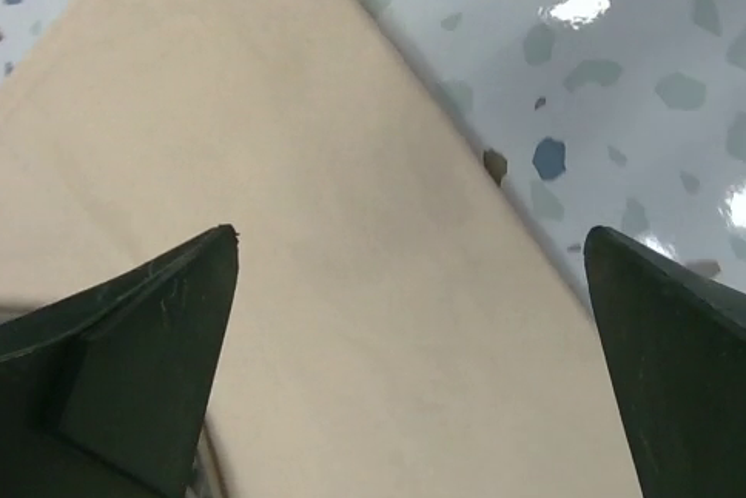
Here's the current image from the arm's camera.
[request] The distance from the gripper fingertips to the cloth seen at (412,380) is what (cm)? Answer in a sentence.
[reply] The gap from the gripper tips to the cloth seen at (412,380) is around 13.5 centimetres.
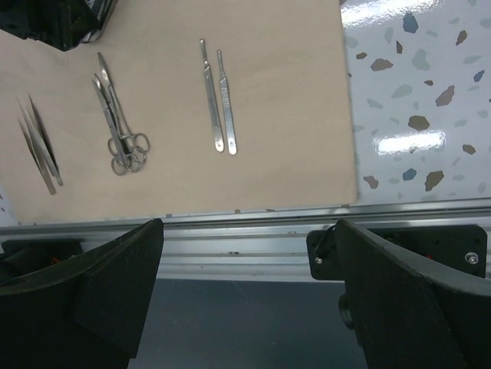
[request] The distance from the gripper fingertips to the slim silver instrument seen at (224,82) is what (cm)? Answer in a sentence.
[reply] The gap from the gripper tips to the slim silver instrument seen at (224,82) is around 25.9 centimetres.
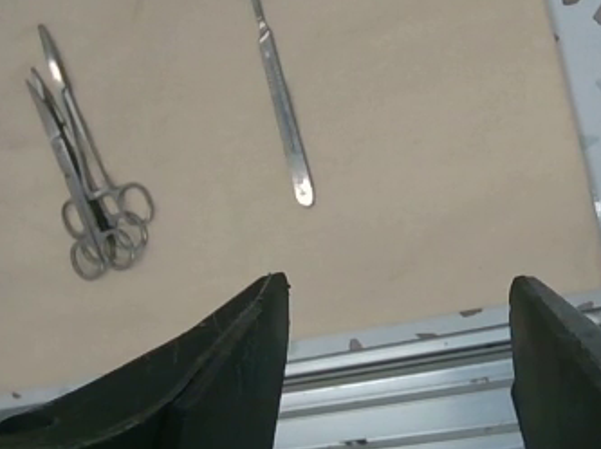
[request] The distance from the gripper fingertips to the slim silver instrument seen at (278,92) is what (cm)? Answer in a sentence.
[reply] The gap from the gripper tips to the slim silver instrument seen at (278,92) is around 29.4 centimetres.
